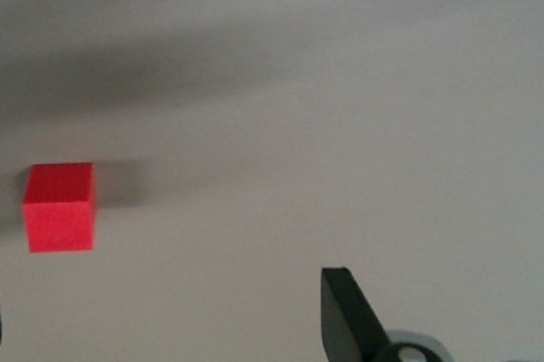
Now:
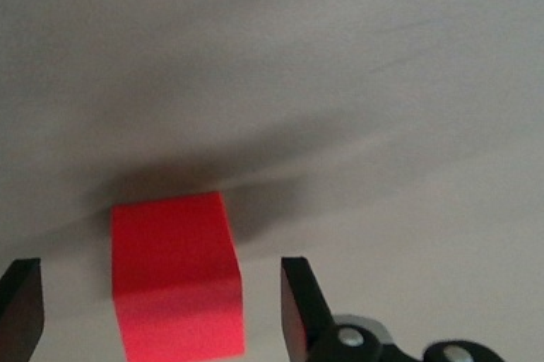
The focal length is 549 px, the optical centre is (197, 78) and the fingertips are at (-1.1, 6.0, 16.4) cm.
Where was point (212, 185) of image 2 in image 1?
[89, 158]
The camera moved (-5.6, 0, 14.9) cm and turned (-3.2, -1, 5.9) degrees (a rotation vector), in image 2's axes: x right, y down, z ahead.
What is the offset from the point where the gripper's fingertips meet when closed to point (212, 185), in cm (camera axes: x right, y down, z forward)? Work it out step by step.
Match in image 1: (89, 158)
Lens distortion: small
With the camera's turn undone = (89, 158) rotated by (3.2, 1, -5.9) degrees = (107, 137)
Parallax in x = 107 - 212 = -105 px
Pixels from centre = 107 - 197 = -90 px
Depth = (focal length * move right - pixels from centre * move ahead) / parallax = (549 * (-5.6) - (-90) * 14.9) / (-105) = (-3074.4 - (-1341)) / (-105) = -1733.4 / (-105) = 16.5 cm
Right of the camera = (x - centre x) * depth / focal length = (212 - 197) * 16.5 / 549 = 0.5 cm
Down from the camera = (y - centre y) * depth / focal length = (185 - 78) * 16.5 / 549 = 3.2 cm
Offset = (right, down, depth) - fingertips = (0.5, 3.2, 16.5) - (-1.1, 6.0, 16.4) = (1.6, -2.8, 0.1) cm
Between the fingers? no
